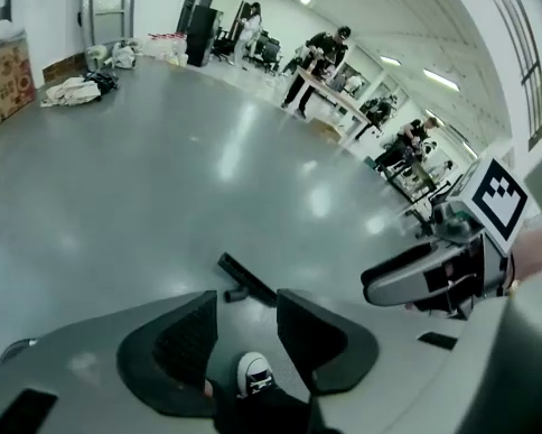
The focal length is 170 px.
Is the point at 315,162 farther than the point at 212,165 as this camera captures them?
Yes

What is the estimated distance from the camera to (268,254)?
0.726m

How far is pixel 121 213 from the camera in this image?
0.476m

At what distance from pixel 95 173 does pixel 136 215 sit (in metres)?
0.298

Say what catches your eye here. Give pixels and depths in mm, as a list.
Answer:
- nozzle (248, 279): 568 mm

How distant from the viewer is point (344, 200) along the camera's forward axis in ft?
4.530

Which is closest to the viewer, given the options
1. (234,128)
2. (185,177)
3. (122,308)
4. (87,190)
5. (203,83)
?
(122,308)

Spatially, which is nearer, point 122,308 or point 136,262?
point 122,308

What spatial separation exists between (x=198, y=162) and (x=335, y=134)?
2.316 metres

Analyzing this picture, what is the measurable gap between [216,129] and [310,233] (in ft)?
3.030

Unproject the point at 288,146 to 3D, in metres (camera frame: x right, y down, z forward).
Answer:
(0.162, -0.618, 1.428)

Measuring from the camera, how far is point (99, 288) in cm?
33.0

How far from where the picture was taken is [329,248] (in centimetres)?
94.8

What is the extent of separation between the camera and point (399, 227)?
1.820 m

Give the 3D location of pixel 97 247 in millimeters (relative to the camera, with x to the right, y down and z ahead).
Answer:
(-555, 105, 380)

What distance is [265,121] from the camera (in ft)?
5.021

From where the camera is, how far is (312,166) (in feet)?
4.719

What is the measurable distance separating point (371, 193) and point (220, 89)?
2.086 m
